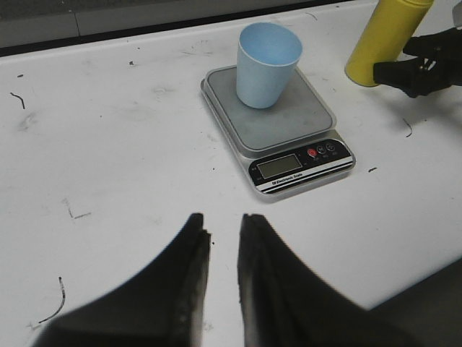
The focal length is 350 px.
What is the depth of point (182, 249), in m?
0.10
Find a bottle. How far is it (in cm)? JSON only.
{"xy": [395, 19], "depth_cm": 47.6}
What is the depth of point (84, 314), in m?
0.06
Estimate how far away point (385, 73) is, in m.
0.50
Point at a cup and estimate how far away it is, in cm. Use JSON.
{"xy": [270, 50], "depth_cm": 44.6}
